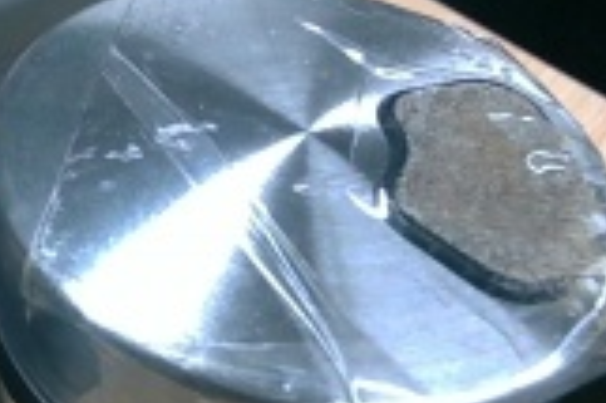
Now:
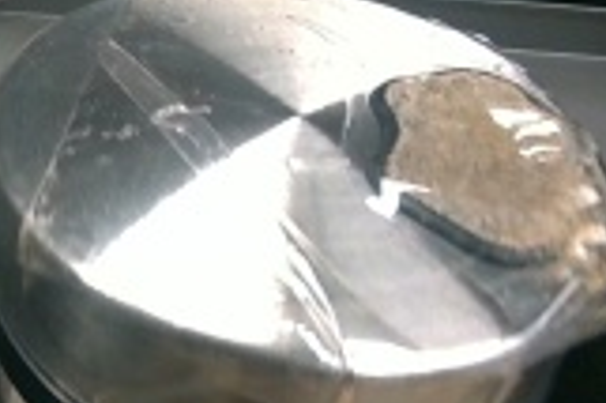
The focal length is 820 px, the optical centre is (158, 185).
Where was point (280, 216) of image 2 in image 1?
moved
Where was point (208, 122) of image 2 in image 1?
moved
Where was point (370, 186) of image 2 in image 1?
moved
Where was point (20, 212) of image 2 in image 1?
on the gripper
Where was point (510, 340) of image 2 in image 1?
on the gripper
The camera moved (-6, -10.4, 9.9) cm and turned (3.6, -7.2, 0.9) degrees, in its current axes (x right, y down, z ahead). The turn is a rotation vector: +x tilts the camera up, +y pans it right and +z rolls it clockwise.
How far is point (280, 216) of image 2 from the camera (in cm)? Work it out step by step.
Match in image 1: it moved, so can't triangulate
Estimated depth: about 6.7 cm
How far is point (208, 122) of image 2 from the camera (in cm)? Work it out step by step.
Match in image 1: it moved, so can't triangulate
Estimated depth: about 7.4 cm
